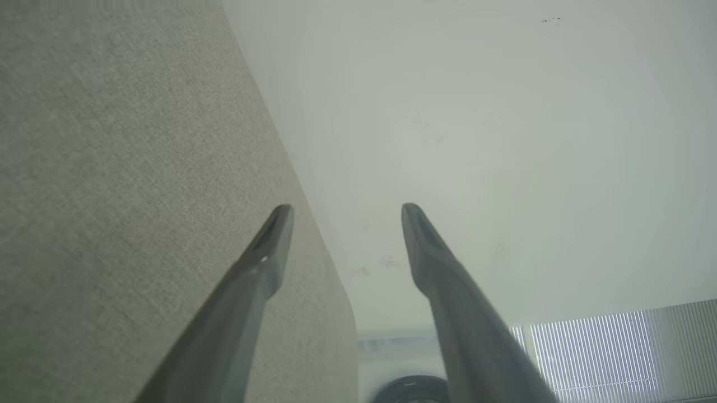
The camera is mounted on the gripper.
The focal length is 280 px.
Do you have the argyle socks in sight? No.
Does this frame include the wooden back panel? No.
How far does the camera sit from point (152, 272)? 6.4 in.
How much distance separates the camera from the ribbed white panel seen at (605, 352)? 39.4 in.
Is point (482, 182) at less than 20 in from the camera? No.
